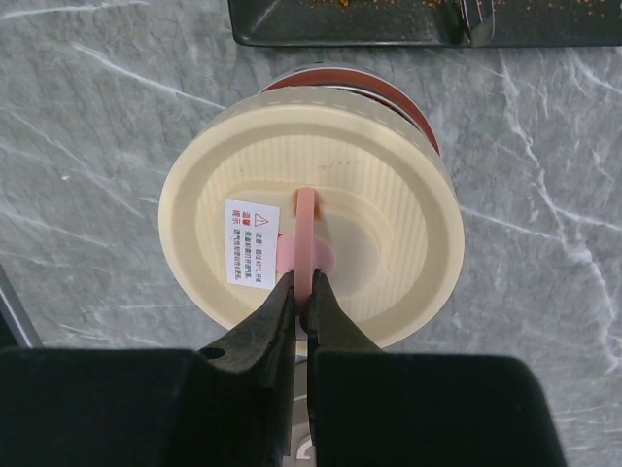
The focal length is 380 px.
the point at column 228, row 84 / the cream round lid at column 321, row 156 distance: 119mm
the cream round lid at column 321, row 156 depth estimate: 126mm
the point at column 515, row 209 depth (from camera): 257mm
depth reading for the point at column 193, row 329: 319mm
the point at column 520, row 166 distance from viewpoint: 241mm
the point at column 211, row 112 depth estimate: 224mm
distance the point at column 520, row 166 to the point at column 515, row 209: 31mm
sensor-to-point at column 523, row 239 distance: 270mm
